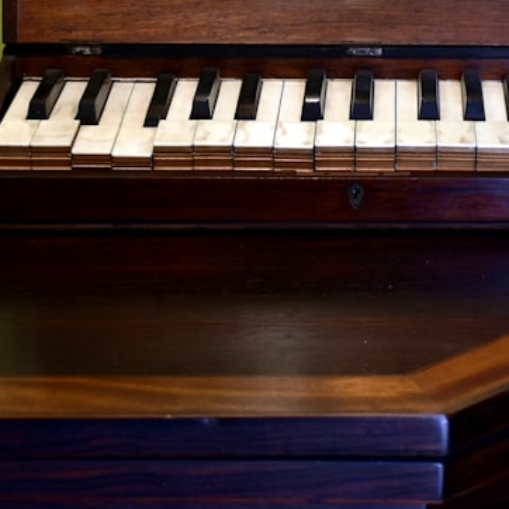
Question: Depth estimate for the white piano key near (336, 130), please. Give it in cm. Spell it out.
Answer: one hundred twenty-seven centimetres

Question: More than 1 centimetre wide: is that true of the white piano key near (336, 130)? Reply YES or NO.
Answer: YES

